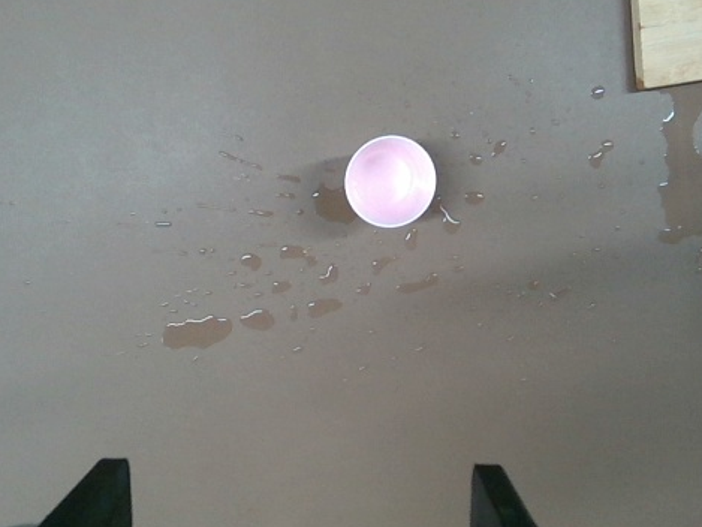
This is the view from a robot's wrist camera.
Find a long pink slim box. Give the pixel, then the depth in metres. Not in this picture.
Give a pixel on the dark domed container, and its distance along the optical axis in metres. No dark domed container in this image.
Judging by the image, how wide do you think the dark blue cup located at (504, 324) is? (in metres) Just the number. Not in view.
